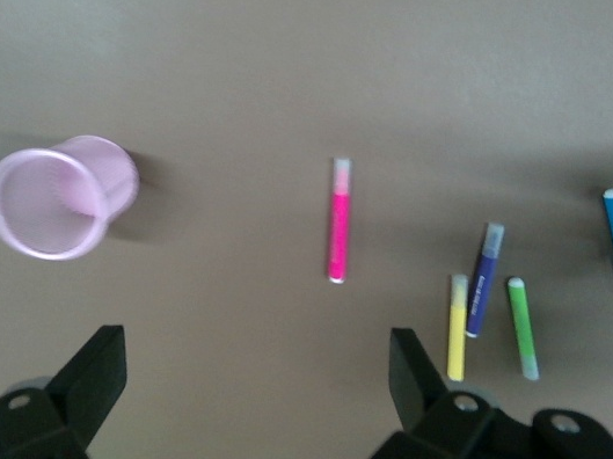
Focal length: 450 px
Query: If the picture were rotated 270 degrees clockwise, would the pink marker at x=341, y=192 appear below or above the pink cup?
Result: Above
Query: To protect a centred gripper from the blue marker at x=495, y=230, on which side should a bumper pad go, right or left?
Result: Right
Query: If the pink marker at x=341, y=192 were slid straight toward the pink cup, would it move right or left across the image?
Result: Left
